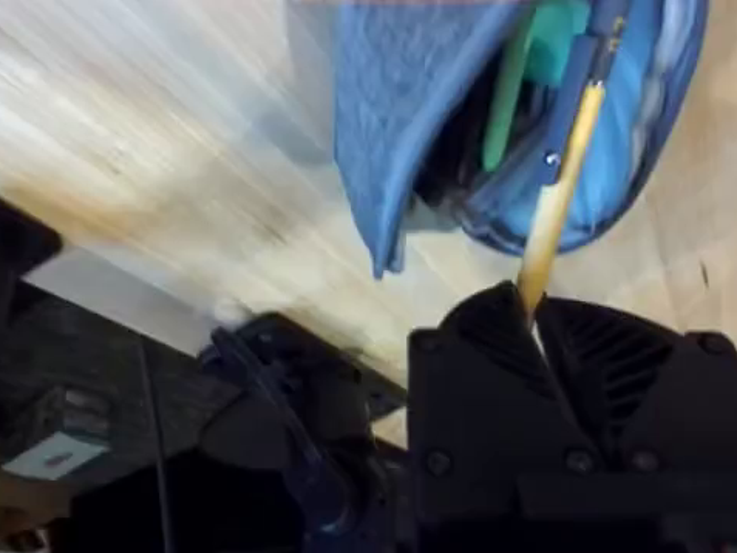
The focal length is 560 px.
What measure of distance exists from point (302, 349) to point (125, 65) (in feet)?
0.709

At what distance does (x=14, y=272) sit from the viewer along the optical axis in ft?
0.890

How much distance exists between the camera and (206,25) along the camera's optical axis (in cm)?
22.9

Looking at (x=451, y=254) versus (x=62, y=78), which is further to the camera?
(x=451, y=254)

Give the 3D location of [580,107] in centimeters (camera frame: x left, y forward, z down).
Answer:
(-6.1, 16.1, -4.9)

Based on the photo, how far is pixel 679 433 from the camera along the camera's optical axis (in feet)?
0.361

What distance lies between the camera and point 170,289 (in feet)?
1.093

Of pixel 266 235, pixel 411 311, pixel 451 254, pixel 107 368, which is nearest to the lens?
pixel 266 235

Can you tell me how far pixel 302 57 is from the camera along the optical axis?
9.78 inches

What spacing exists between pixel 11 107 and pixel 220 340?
180mm

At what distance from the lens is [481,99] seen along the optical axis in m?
0.242

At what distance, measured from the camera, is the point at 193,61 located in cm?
23.9

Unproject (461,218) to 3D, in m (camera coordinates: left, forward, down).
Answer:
(-0.047, 0.284, -0.029)

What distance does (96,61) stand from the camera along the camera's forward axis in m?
0.230

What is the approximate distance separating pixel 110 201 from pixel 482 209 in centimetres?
18.2

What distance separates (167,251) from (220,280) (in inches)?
1.48

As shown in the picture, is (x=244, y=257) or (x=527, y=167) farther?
(x=244, y=257)

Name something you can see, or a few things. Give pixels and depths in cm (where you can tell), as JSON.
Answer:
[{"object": "table", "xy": [93, 124], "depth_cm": 24.9}, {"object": "bag", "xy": [385, 138]}, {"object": "yellow pen", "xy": [563, 175], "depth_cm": 16.5}]
